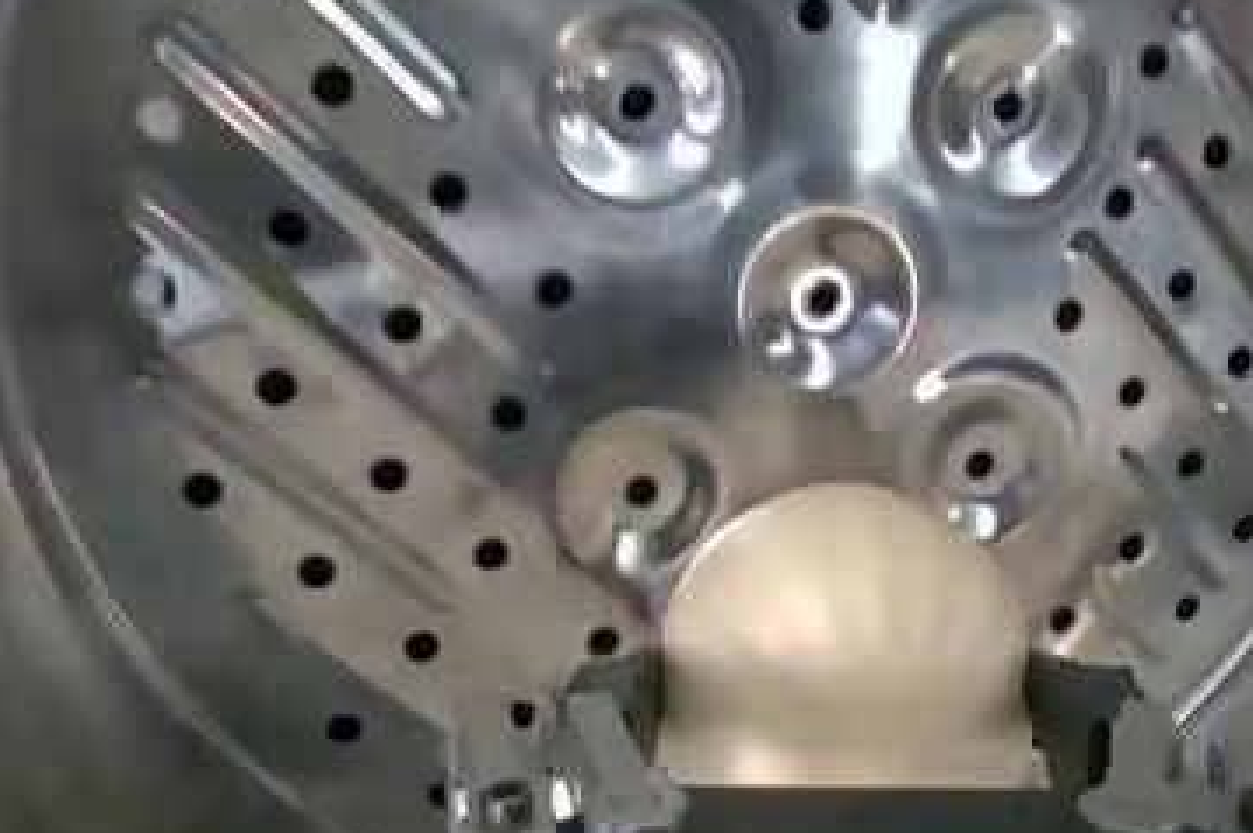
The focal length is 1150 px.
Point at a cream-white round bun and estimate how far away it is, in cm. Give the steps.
Location: (834, 642)
Edges: (666, 635), (1027, 635)
Apparent span = 1027 − 666 = 361 px
Real span ≈ 7.2 cm
Distance from the camera = focal length × real span ÷ apparent span = 1150 × 7.2 ÷ 361 = 22.9 cm
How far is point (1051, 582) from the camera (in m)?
0.254
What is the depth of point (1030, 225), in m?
0.229
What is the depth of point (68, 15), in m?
0.166
